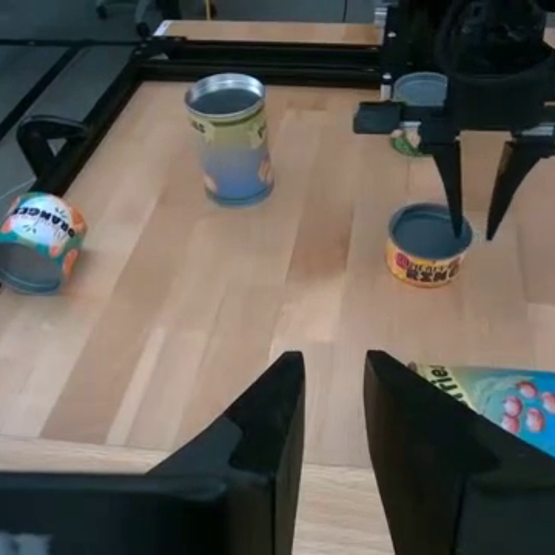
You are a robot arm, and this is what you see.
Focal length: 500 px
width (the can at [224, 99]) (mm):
56
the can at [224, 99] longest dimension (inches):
4.6
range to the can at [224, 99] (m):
0.429
